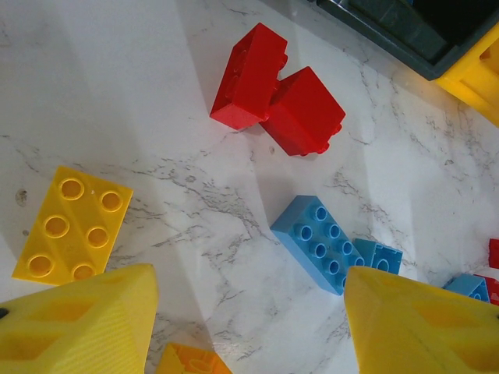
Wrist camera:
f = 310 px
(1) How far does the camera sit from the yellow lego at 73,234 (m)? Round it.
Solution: The camera is 0.13 m from the yellow lego at 73,234.
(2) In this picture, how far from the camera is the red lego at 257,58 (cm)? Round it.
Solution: 16 cm or so.
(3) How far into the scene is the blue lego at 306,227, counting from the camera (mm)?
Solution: 184 mm.
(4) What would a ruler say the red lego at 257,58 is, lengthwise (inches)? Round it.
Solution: Around 2 in long.
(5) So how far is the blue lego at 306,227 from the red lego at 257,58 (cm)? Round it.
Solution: Around 10 cm.
